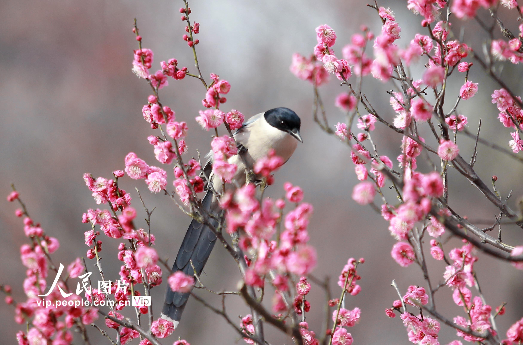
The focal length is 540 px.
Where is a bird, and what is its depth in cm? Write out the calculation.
Pixel: (253, 149)
Edges: (160, 316), (283, 107)
Span in pixels = √((283 - 160)² + (316 - 107)²) = 243 px
True span ≈ 29.0 cm
Depth = focal length × true span / span in pixels = 540 × 29.0 / 243 = 64.4 cm
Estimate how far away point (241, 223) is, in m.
0.379
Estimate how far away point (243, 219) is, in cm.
37.8
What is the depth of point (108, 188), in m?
0.489
